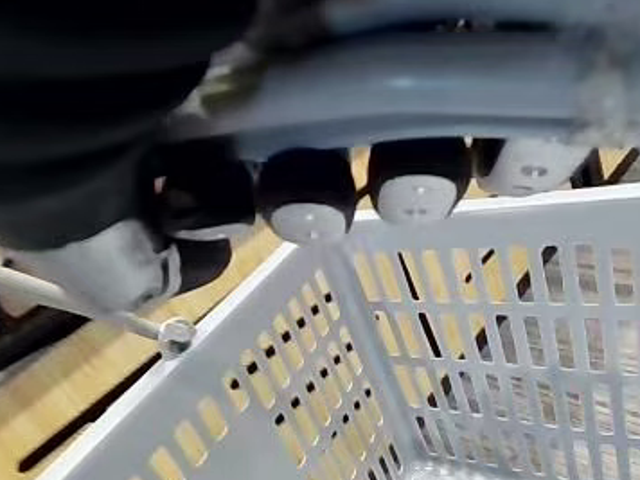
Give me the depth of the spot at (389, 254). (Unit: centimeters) 31.0 cm from the camera.
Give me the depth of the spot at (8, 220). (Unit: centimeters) 6.9 cm from the camera.
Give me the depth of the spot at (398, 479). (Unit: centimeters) 36.9 cm from the camera.
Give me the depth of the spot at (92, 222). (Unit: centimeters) 7.6 cm from the camera.
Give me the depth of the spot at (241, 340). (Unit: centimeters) 27.0 cm from the camera.
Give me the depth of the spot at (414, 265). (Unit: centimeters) 30.6 cm from the camera.
